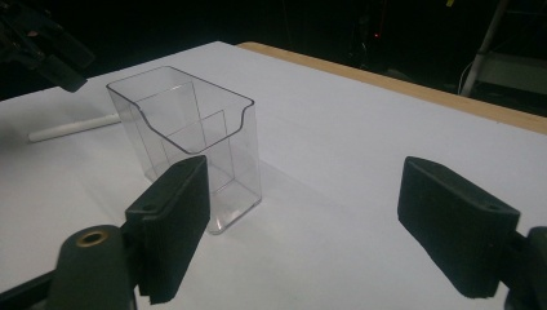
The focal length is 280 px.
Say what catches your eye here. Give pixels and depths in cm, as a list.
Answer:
- holder (187, 138): 22.5 cm
- pen (74, 128): 36.8 cm

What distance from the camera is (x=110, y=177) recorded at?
0.976ft

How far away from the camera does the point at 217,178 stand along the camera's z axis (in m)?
0.205

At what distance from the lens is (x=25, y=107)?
434mm

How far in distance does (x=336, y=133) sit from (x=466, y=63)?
5.631 feet

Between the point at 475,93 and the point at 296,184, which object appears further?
the point at 475,93

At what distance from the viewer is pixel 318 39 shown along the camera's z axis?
5.483 feet

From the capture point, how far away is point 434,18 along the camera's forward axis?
5.598 ft

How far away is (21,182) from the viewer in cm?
29.5

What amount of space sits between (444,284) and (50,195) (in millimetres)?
356

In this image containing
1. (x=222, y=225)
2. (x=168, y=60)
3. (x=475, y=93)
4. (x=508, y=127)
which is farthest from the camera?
(x=475, y=93)

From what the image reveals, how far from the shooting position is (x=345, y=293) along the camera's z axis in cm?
19.2

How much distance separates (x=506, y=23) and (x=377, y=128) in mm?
1674

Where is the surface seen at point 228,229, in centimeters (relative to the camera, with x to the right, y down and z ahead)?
(-3.8, 6.4, 23.9)

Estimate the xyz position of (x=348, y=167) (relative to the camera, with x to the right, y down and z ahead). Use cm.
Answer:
(8.1, 1.3, 30.2)

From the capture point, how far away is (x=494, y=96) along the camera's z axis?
1562mm

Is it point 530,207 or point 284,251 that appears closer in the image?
point 284,251

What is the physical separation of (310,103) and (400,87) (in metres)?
0.193
